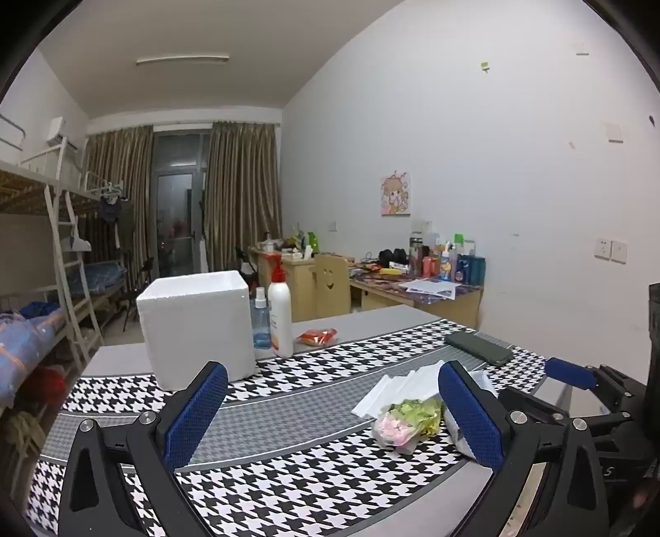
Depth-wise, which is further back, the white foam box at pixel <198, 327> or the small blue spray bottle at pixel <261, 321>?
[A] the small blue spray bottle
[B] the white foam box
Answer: [A]
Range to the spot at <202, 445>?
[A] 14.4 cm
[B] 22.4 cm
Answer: [B]
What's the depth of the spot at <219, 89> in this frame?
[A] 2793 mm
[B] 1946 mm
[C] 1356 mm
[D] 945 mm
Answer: [A]
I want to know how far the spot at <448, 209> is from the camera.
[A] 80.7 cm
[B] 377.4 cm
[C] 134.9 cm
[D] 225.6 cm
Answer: [C]
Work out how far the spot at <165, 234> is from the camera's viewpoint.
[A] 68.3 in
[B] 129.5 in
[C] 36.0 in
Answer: [B]
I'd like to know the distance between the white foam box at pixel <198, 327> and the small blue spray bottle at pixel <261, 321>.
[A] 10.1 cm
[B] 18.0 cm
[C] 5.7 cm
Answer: [B]
